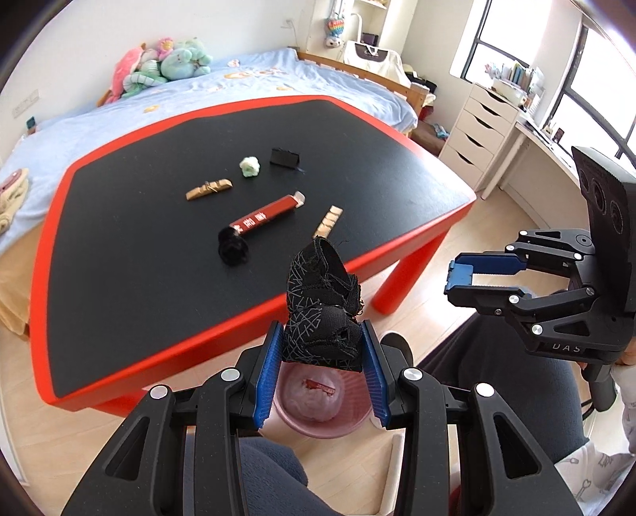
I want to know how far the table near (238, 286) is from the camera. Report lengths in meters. Close to 0.208 meters.
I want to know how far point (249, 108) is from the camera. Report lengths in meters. Close to 0.451 meters.
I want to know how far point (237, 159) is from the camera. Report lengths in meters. Close to 0.320 meters.
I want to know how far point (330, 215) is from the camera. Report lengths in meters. Close to 0.271 meters.
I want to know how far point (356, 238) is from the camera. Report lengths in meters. Close to 0.262 meters.
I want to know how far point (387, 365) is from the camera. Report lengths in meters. Close to 0.082 meters.
